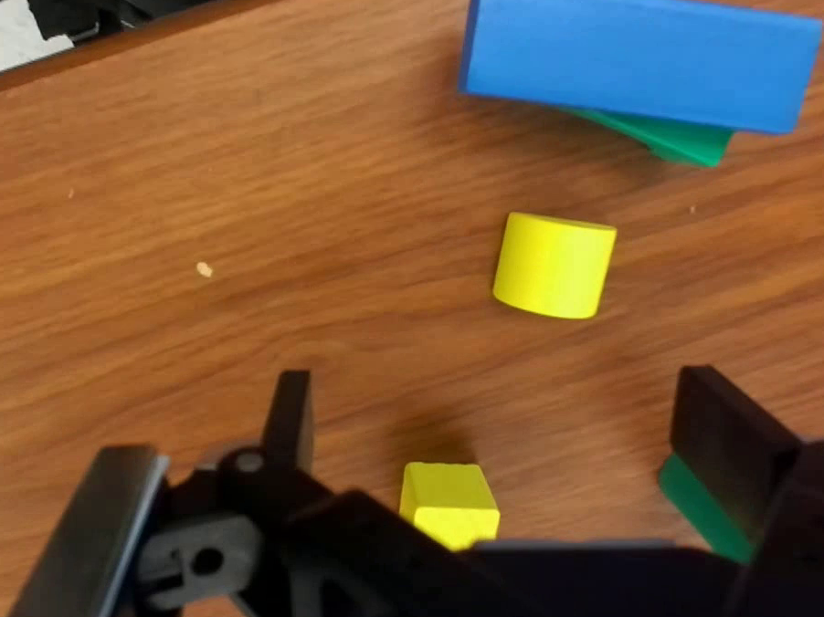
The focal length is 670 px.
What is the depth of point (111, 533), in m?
0.094
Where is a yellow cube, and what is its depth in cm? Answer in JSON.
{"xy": [446, 499], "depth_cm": 21.7}
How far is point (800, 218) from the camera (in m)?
0.225
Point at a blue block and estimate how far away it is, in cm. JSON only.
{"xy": [639, 62], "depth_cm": 16.1}
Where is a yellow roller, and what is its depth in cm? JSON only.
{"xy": [554, 267], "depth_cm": 20.8}
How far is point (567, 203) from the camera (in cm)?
22.1
